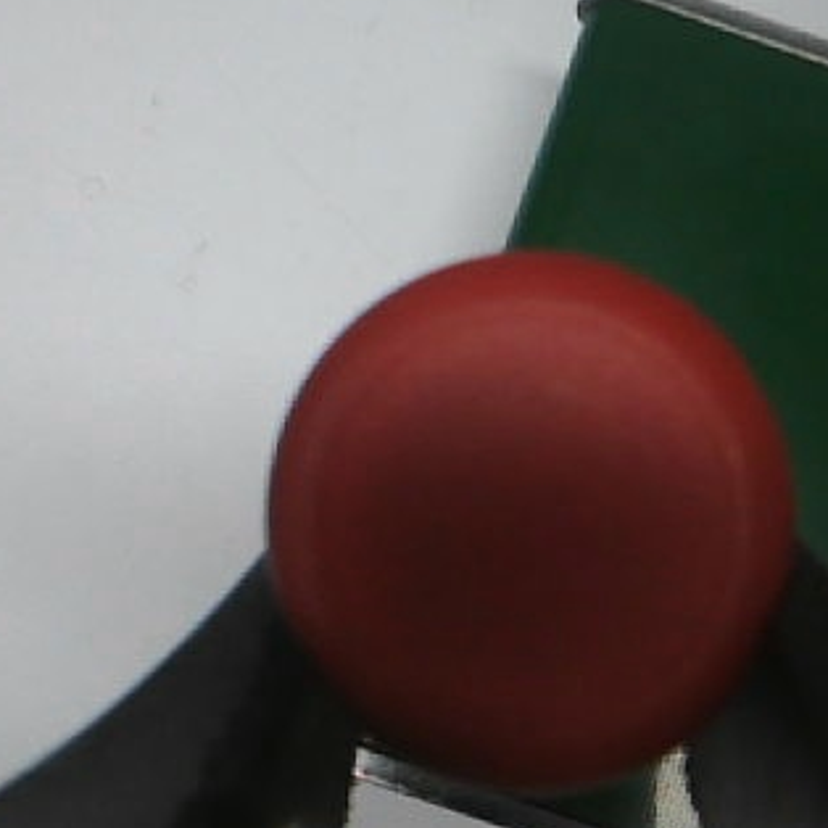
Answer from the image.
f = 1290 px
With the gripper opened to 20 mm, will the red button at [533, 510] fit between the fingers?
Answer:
No.
